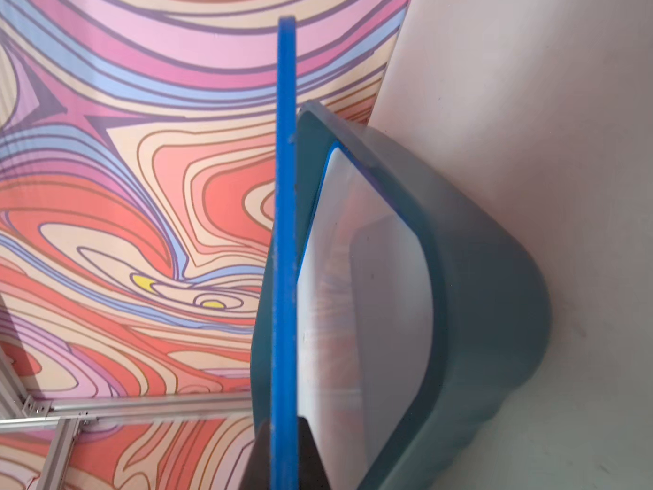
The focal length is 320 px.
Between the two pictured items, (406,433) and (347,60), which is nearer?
(406,433)

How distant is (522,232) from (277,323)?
146 mm

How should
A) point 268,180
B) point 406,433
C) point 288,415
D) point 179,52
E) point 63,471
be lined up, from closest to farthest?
point 288,415 → point 406,433 → point 179,52 → point 268,180 → point 63,471

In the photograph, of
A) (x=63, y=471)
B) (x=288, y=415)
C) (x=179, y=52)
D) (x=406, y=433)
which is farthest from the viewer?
(x=63, y=471)

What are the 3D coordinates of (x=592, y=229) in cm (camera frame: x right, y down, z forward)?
(10.4, -0.5, 14.0)

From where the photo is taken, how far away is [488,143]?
7.50 inches

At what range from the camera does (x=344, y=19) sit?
292 mm

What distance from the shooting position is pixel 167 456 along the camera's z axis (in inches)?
20.44

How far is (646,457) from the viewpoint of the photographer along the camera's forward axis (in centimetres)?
12.0

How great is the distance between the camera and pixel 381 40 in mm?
307

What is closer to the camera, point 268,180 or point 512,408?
point 512,408

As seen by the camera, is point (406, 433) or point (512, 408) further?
point (512, 408)

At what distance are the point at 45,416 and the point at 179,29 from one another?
619 mm

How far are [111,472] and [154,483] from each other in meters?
0.07

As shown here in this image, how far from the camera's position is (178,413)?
56.6 cm

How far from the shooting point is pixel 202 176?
1.131 feet

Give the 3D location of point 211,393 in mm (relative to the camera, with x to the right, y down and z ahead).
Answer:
(-234, 279, 602)

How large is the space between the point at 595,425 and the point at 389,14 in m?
0.31

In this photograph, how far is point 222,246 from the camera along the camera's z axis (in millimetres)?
405

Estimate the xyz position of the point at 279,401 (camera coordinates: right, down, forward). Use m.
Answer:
(-0.010, 0.030, 0.064)

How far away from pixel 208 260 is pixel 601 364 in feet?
1.27

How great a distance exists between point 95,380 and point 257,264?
14.72 inches

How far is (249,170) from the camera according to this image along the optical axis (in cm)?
35.2
